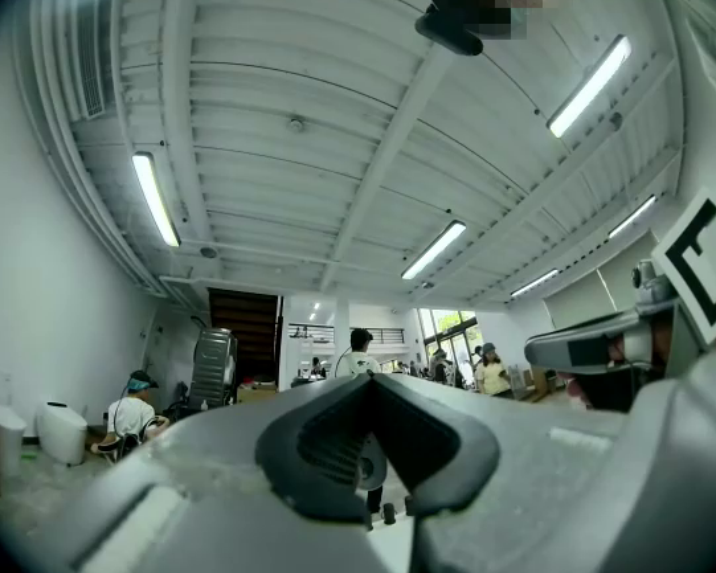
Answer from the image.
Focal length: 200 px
I need to know which of point (355, 244) and point (248, 322) is farther from the camera.
a. point (355, 244)
b. point (248, 322)
b
Depth reading at point (540, 189)?
a. 11.58 metres
b. 6.01 metres
c. 3.12 metres
d. 1.62 metres
d
Distance of point (540, 189) relative to point (248, 322)?
a. 4.93 metres
b. 9.20 metres
c. 2.64 metres
a
